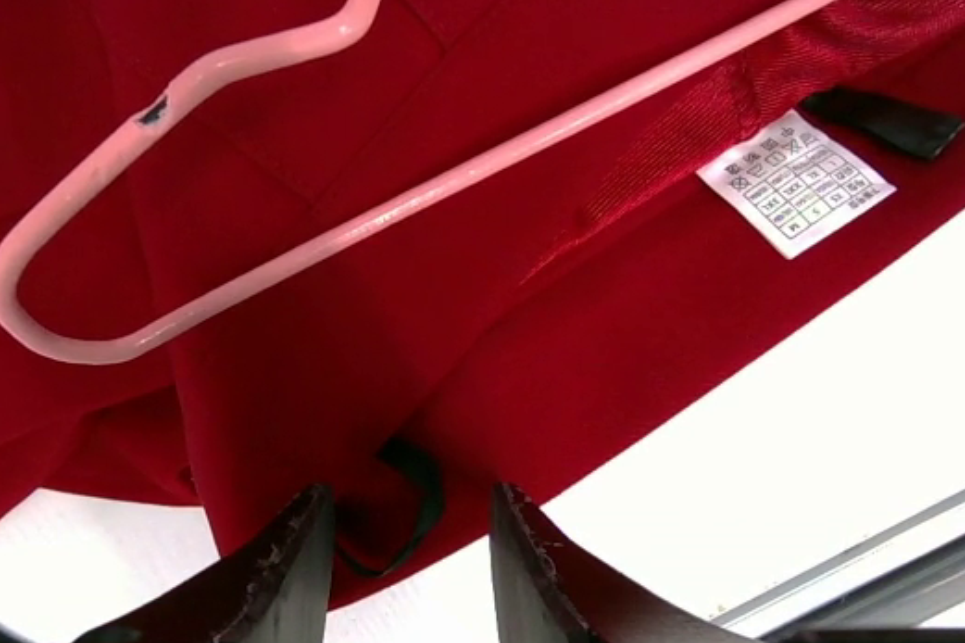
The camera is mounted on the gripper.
Operator: In the direction the gripper is pointing, would moving 4 cm leave the fingertips short of the white care label? Yes or no?
Robot: Yes
Operator: Is the gap between the gripper fingertips and the cloth near column 521, row 328 larger than 2.5 cm, measured in a straight line? Yes or no?
Robot: Yes
Operator: one word, left or right: which side of the cloth near column 521, row 328 is the white care label on in the picture?
Robot: right
Operator: Which direction in the image, down or up, should the cloth near column 521, row 328 be moved toward the white care label?
Robot: up
